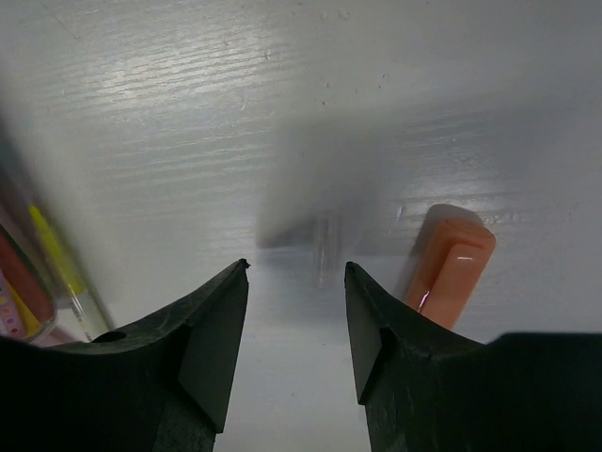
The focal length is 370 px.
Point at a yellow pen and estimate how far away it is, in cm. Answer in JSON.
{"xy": [92, 322], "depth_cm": 18.5}
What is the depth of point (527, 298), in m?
0.16
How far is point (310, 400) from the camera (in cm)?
20.1
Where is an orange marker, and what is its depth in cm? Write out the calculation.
Pixel: (461, 247)
Edge pixels: (423, 256), (476, 283)
Size in the image = √((476 − 423)² + (283 − 256)²) = 59 px
True size ≈ 2.2 cm
Distance from the camera = focal length × true size ÷ size in the image = 370 × 2.2 ÷ 59 = 13.8 cm
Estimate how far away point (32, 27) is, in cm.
13.3
